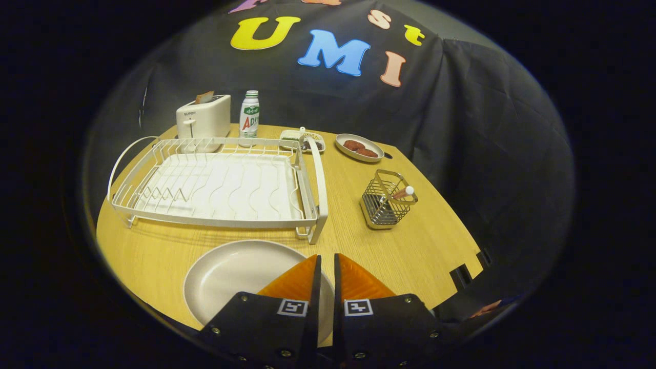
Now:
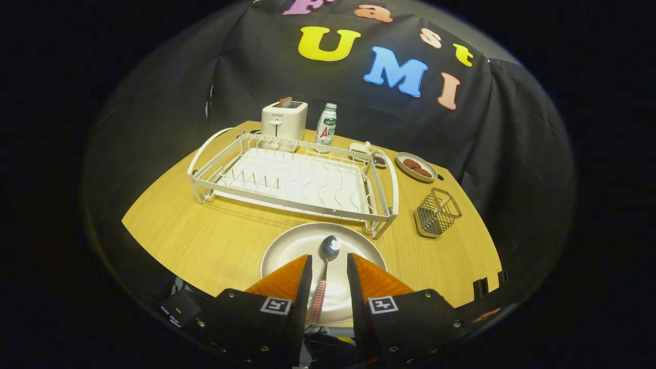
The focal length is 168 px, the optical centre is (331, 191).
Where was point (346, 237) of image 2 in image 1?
[271, 251]
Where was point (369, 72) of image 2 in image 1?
[305, 55]
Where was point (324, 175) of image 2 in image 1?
[246, 173]
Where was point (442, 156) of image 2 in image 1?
[388, 133]
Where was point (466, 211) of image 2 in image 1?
[422, 190]
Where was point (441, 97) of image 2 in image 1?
[384, 74]
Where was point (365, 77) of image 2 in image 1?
[299, 60]
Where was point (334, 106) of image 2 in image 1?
[255, 93]
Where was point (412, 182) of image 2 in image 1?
[355, 165]
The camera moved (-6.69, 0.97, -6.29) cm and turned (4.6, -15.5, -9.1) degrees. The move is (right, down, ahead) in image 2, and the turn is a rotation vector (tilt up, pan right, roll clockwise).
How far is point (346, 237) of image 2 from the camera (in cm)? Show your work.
Match in image 1: (271, 251)
Lens distortion: too large to triangulate
Depth by eye ≈ 28.9 cm
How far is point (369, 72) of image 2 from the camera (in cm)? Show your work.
Match in image 1: (305, 55)
Lens distortion: too large to triangulate
Depth by eye ≈ 62.1 cm
